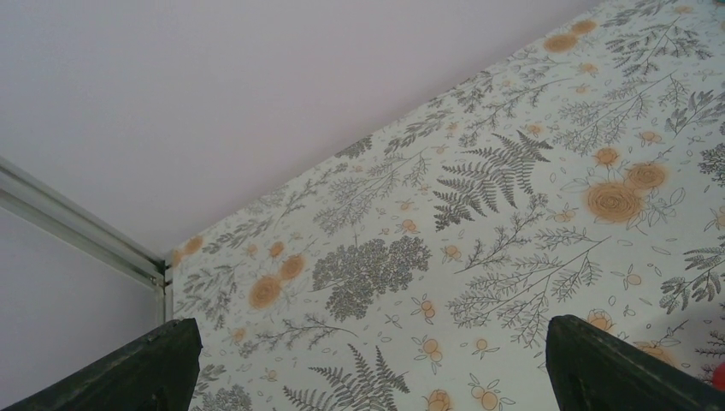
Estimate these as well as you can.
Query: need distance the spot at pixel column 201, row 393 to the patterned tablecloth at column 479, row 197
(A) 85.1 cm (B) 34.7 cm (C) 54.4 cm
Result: (B)
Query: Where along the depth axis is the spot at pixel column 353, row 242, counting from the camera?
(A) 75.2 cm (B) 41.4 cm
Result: (B)
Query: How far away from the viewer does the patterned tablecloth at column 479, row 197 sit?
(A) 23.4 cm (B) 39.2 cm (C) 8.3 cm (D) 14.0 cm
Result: (B)
